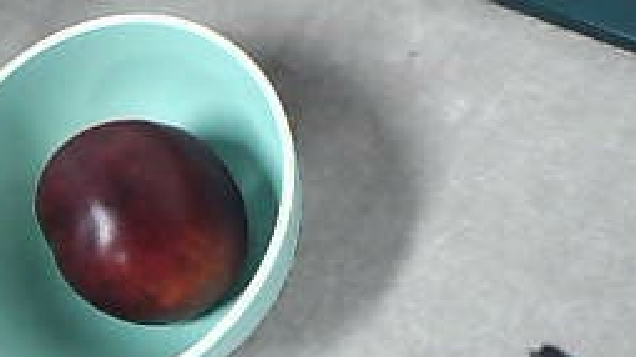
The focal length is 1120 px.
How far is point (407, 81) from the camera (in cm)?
37.4
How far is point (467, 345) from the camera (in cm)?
33.3
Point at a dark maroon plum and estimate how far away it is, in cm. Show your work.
Position in the image: (138, 205)
Opposite edges: (103, 125), (186, 315)
Apparent size = sqrt((186 - 103)^2 + (315 - 125)^2) = 207 px
Real size ≈ 6.2 cm
Depth = focal length * real size / apparent size = 1120 * 6.2 / 207 = 33.5 cm
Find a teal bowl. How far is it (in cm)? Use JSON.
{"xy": [11, 313], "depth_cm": 34.6}
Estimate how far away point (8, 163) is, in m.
0.36
